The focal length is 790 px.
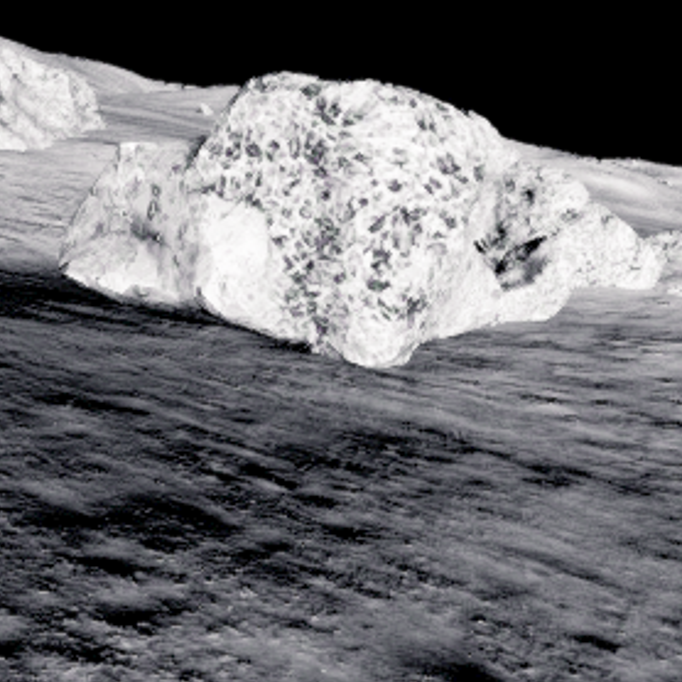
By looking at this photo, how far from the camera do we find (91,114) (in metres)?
71.5

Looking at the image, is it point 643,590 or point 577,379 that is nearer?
point 643,590

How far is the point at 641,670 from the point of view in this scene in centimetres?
939

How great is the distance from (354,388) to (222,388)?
3.88 meters

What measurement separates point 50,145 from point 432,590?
199 ft

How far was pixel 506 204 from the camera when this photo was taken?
41.0 meters

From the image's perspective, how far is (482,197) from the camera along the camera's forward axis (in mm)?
42127

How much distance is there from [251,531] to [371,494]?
2984mm

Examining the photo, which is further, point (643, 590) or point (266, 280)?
point (266, 280)

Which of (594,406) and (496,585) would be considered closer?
(496,585)

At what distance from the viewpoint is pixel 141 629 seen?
23.9ft

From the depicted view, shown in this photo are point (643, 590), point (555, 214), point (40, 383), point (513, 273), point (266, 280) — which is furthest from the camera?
point (555, 214)

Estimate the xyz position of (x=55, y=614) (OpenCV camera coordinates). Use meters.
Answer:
(-2.76, 2.65, 7.10)

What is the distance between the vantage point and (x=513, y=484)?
14.9 metres

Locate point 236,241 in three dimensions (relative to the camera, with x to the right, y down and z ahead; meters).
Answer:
(-2.85, -2.61, 20.91)

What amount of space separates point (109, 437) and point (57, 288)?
649 inches

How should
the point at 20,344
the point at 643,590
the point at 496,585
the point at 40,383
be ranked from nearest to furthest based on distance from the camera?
the point at 496,585, the point at 643,590, the point at 40,383, the point at 20,344

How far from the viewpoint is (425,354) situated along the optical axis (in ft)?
82.8

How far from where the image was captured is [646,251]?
128 feet

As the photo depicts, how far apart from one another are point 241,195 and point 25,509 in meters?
13.7

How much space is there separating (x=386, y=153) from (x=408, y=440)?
25.3 feet

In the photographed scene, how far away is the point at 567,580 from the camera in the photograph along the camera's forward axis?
11342 mm

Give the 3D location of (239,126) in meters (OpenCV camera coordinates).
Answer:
(-2.87, -5.78, 21.60)
